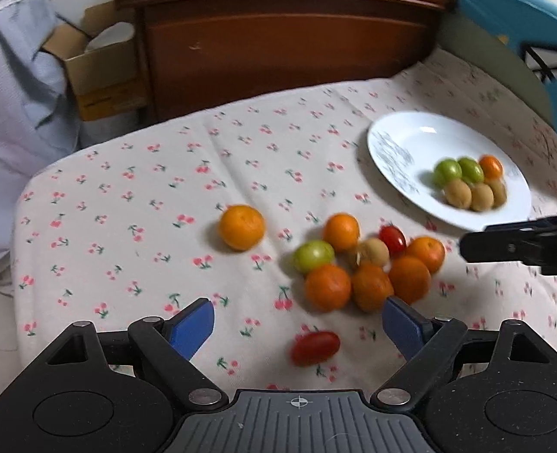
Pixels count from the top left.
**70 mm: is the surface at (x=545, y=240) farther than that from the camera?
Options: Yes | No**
Yes

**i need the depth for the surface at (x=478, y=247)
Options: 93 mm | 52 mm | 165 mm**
165 mm

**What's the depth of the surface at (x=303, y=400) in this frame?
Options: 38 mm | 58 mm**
58 mm

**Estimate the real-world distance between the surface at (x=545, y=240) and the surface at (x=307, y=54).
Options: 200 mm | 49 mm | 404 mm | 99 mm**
404 mm

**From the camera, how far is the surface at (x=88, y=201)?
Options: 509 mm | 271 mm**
271 mm

